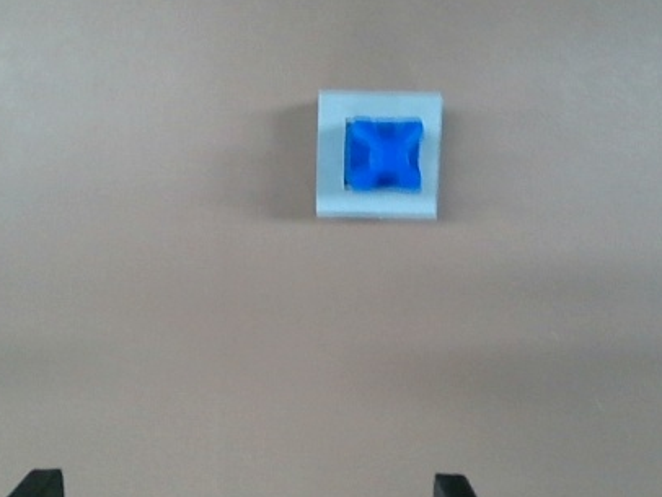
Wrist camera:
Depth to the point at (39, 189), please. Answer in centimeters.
Seen from the camera, the point at (39, 189) lies at a depth of 53 centimeters.
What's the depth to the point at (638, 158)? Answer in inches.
In this image, the depth of the point at (638, 158) is roughly 22 inches.
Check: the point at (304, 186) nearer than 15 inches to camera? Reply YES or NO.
NO
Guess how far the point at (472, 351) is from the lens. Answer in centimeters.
Measured from the camera, the point at (472, 351) is 57 centimeters away.
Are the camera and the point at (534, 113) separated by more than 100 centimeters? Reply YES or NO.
NO
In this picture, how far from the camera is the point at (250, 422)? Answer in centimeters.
The distance from the camera to the point at (250, 422) is 57 centimeters.
